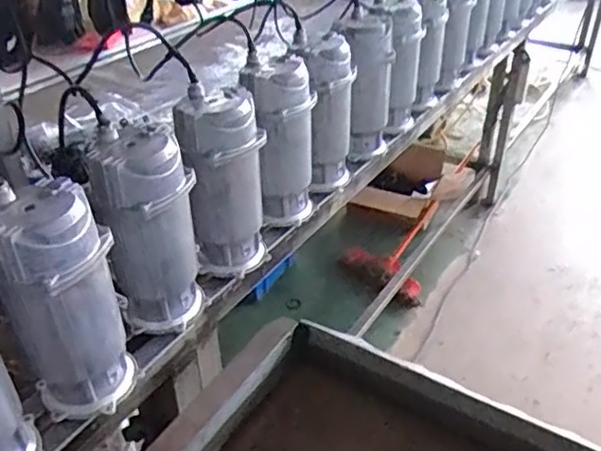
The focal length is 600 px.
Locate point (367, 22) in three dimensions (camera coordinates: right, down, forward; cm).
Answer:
(14.2, -43.0, 128.0)

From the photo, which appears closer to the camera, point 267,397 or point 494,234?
point 267,397

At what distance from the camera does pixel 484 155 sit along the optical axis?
2.581 metres

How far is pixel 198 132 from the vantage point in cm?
90.1

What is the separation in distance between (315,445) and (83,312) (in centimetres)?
42.4

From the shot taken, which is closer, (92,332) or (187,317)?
(92,332)

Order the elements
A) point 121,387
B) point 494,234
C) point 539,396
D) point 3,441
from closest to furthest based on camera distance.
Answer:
point 3,441
point 121,387
point 539,396
point 494,234

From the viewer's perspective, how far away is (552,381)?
1.902m

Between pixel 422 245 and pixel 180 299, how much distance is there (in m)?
1.470

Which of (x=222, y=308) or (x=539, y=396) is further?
(x=539, y=396)

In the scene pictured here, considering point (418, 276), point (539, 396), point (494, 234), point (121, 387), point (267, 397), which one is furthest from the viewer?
point (494, 234)

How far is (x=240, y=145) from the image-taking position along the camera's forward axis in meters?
0.916

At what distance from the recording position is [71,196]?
702 mm

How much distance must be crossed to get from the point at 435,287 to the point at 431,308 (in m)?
0.155

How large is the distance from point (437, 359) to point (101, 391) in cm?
140.9

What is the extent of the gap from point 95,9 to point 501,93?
5.785ft

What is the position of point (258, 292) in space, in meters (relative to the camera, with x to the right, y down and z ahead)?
(-0.151, 0.242, 2.188)

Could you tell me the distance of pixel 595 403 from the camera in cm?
182.4

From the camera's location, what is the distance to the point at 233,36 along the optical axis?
1.940 m

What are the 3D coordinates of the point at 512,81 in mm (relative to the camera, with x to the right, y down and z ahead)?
(837, -570, 2384)

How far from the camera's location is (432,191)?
2545mm

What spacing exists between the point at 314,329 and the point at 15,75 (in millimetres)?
718

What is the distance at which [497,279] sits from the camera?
2260mm
